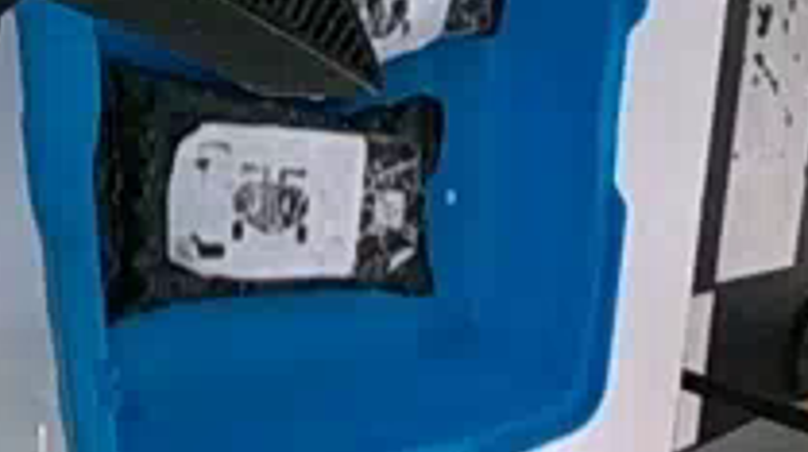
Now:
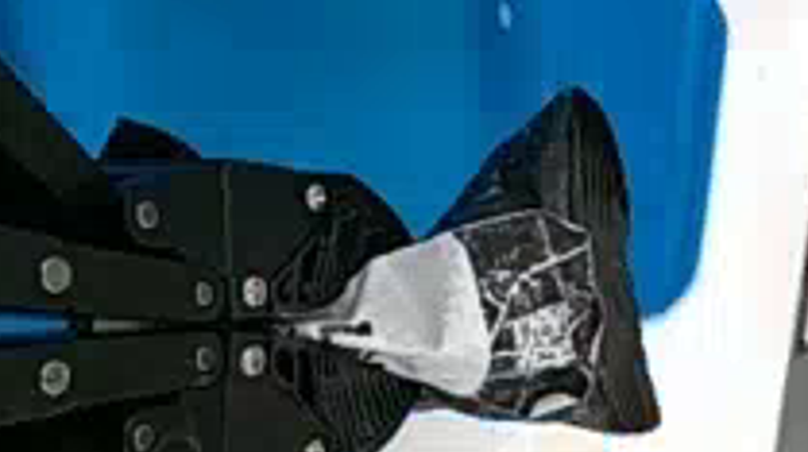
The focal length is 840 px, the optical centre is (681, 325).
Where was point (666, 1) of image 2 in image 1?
[580, 189]
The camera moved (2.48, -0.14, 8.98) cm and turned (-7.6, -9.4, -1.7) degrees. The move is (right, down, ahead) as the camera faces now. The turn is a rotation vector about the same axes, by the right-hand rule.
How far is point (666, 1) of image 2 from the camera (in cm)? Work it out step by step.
Match in image 1: (580, 189)
Lens distortion: small
Without the rotation = (580, 189) rotated by (7.6, 9.4, 1.7) degrees = (723, 71)
Parallax in y = 71 - 1 = 70 px
Pixels from centre = 71 - 325 = -254 px
Depth = (focal length * move down - pixels from centre * move ahead) / parallax = (840 * (-0.14) - (-254) * 8.98) / 70 = (-117.6 - (-2280.92)) / 70 = 2163.32 / 70 = 30.9 cm
